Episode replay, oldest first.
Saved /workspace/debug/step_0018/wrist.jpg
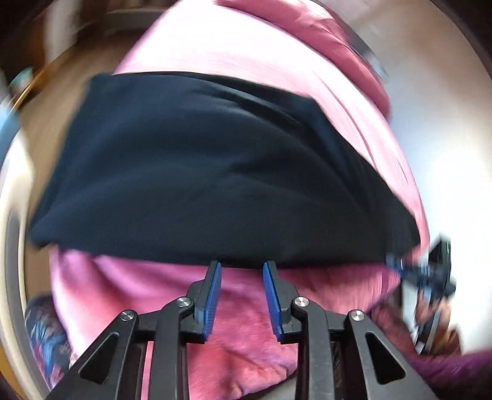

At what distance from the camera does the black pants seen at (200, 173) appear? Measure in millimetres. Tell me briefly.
141 mm or so.
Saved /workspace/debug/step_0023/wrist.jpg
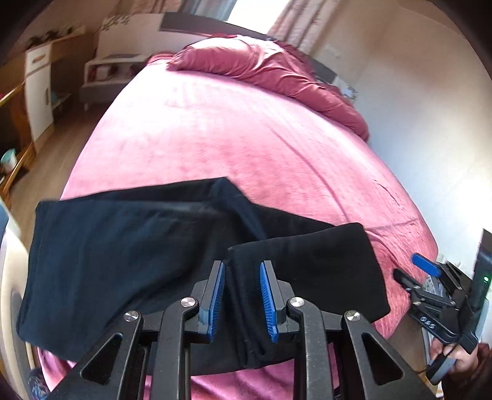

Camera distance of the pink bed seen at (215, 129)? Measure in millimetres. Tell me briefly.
Roughly 430 mm.
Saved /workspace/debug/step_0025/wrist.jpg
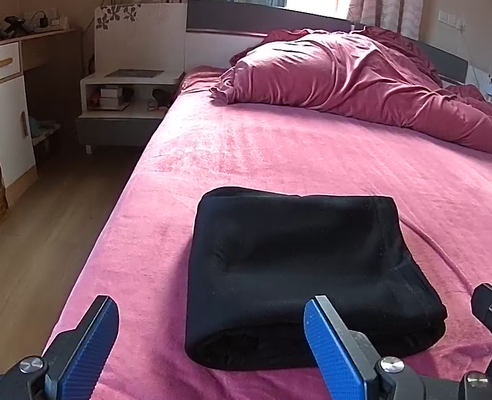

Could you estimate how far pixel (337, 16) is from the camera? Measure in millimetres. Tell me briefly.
Around 1715 mm.
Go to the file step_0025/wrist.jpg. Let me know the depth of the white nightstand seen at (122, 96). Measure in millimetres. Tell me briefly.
The depth is 1695 mm.
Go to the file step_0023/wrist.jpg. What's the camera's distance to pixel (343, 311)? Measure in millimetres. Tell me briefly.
Its depth is about 220 mm.
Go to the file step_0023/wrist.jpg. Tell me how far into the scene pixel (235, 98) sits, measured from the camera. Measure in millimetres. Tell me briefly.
650 mm, roughly.
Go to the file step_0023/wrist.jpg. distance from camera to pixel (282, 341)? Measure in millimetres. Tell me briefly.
Estimated at 66 mm.
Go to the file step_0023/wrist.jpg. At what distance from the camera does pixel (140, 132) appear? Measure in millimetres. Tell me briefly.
Estimated at 346 mm.
